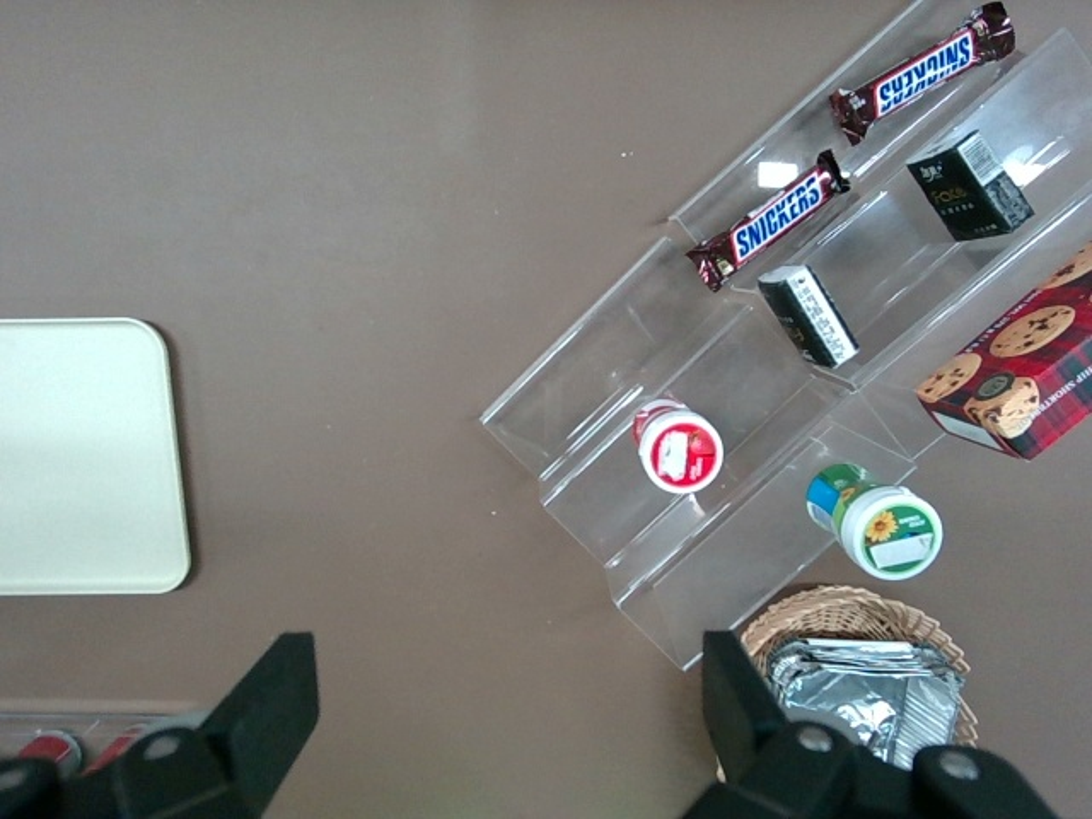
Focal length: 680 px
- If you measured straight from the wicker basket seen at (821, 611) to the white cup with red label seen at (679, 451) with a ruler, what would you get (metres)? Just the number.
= 0.323
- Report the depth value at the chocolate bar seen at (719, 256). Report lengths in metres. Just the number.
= 0.510
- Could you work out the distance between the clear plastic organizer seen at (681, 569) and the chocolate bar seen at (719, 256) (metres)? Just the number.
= 0.246
